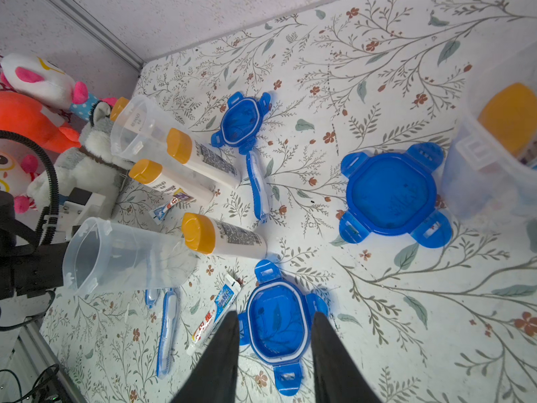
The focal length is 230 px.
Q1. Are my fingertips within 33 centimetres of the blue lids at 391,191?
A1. yes

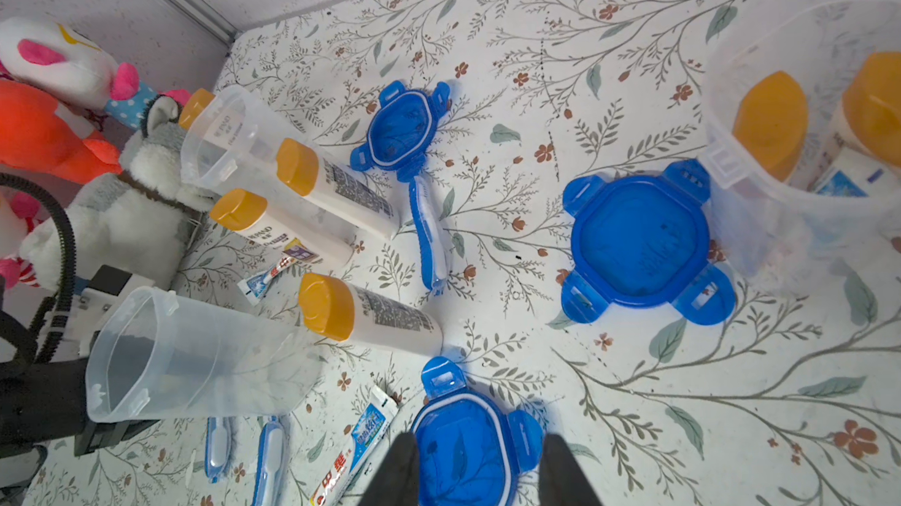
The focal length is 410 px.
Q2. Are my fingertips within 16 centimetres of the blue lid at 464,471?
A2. no

